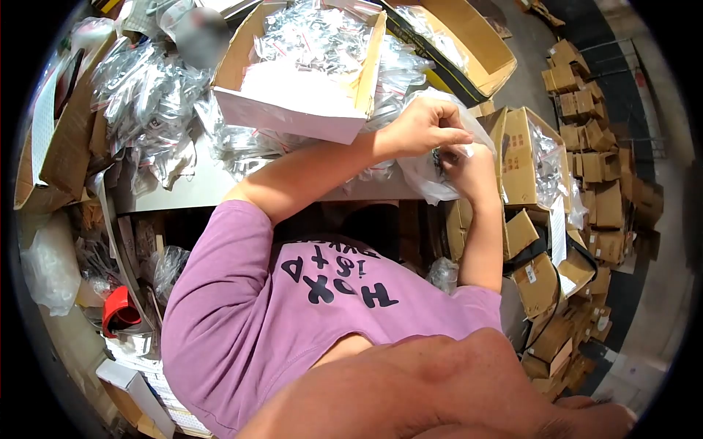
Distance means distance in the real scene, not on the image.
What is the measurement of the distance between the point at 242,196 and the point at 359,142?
16.0cm

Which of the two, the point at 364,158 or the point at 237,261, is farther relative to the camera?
the point at 364,158

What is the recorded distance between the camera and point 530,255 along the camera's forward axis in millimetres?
367

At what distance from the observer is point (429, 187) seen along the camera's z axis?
32.6 centimetres

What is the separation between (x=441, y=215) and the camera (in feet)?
2.209

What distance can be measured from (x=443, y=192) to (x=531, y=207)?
270mm

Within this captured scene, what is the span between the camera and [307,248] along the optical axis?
307 mm

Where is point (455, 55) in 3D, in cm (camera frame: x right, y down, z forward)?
(22.7, -37.3, 38.4)

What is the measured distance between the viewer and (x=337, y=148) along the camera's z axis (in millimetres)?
262

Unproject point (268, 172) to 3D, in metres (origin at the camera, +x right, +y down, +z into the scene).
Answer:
(-0.109, -0.055, 0.260)

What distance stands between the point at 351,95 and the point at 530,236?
1.484 ft

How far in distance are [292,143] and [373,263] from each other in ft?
0.695

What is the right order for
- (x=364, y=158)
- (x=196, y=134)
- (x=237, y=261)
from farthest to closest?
(x=196, y=134) → (x=364, y=158) → (x=237, y=261)

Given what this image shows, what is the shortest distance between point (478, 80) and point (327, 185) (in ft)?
1.550

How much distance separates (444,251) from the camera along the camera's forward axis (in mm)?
682

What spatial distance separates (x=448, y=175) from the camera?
1.130 ft

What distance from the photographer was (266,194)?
0.260 m

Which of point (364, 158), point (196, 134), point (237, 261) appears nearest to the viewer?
point (237, 261)

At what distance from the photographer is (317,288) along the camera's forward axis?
26.1cm

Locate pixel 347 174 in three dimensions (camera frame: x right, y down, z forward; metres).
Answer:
(-0.012, -0.054, 0.283)

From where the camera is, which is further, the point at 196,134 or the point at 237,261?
the point at 196,134

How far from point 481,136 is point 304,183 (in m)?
0.279
